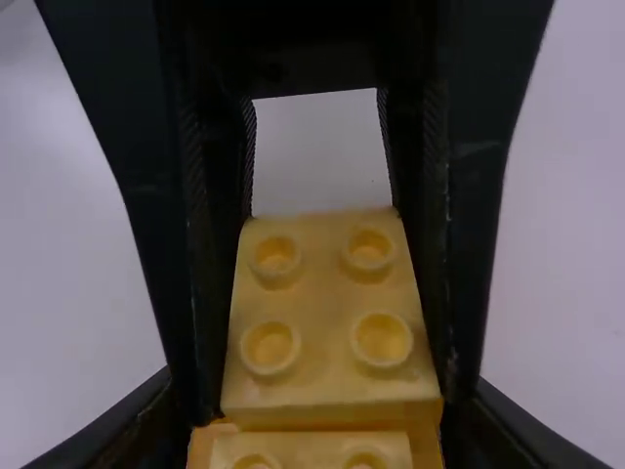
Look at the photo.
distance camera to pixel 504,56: 4.7 cm
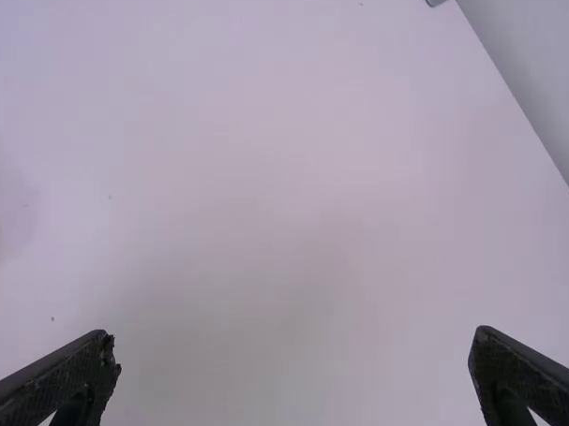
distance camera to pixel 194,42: 21.9 cm
